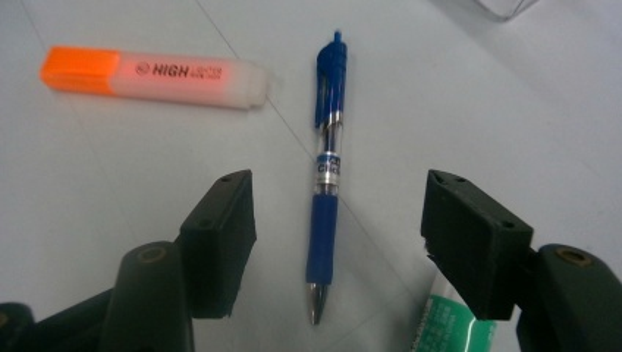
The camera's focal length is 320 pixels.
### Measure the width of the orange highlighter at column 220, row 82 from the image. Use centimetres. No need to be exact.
roughly 2 centimetres

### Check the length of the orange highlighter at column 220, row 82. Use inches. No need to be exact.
Looks like 5 inches.

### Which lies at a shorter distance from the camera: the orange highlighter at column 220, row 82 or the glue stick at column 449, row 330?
The glue stick is closer.

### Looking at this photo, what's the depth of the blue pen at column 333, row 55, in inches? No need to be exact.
About 7 inches from the camera.

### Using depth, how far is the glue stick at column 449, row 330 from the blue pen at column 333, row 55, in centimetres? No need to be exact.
My estimate is 14 centimetres.

